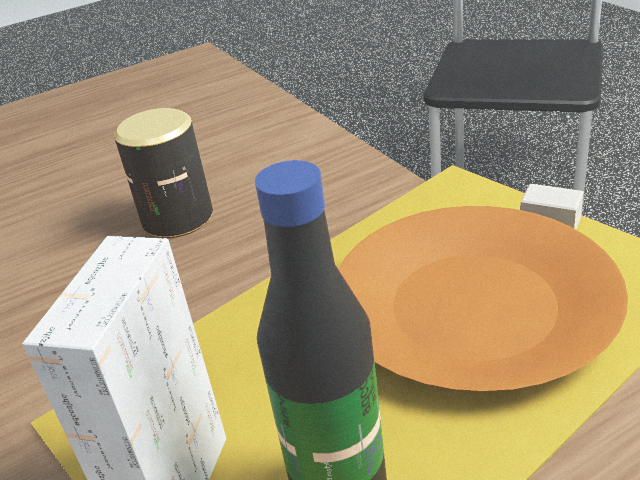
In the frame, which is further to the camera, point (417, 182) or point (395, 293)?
point (417, 182)

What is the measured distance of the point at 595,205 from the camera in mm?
2213

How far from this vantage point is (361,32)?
3.683m

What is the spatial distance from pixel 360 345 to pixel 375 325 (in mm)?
203

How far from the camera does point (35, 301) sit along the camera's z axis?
26.33 inches

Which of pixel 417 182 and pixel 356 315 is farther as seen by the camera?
pixel 417 182

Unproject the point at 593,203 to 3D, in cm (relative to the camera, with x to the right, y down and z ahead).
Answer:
(83.2, -11.1, 222.3)

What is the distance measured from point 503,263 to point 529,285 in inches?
1.38

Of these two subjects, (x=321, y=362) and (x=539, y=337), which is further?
(x=539, y=337)

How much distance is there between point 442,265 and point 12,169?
562 mm

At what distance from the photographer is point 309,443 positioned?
390 mm

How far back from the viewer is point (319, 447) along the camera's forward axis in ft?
1.280

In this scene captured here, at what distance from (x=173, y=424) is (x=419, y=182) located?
1.369ft

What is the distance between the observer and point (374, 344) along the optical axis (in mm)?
540

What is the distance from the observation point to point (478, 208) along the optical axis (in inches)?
25.93

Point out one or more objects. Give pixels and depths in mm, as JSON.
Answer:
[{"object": "can", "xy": [164, 172], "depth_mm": 682}, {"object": "bottle", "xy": [315, 338], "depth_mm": 353}]

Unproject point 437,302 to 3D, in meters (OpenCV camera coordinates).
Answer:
(0.095, 0.051, 0.591)

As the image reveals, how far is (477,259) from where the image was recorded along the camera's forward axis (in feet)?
2.068
